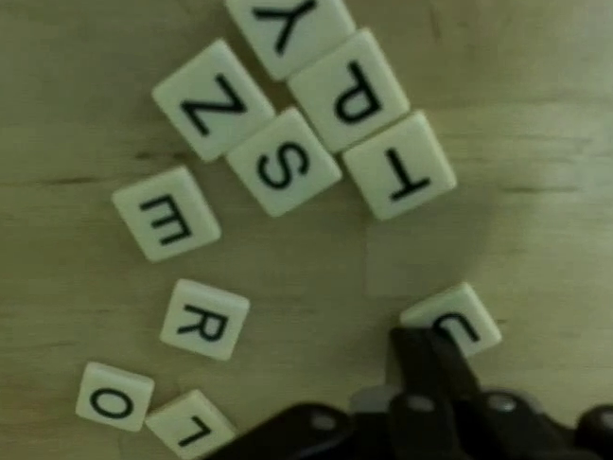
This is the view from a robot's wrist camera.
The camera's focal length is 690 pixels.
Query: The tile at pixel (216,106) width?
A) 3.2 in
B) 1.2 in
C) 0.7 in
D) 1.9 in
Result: C
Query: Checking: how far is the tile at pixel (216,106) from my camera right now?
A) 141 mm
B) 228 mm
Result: A
